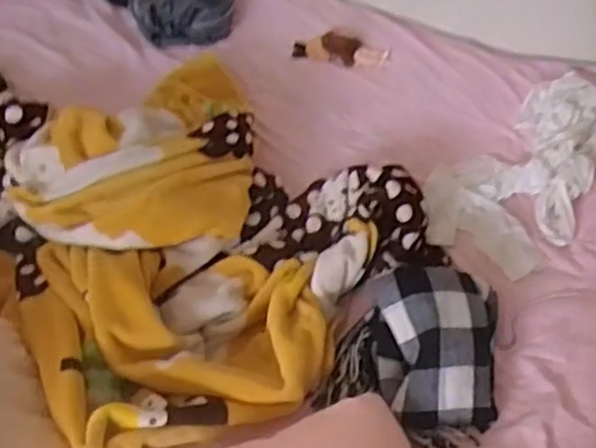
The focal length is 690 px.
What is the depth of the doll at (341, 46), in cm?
147.2
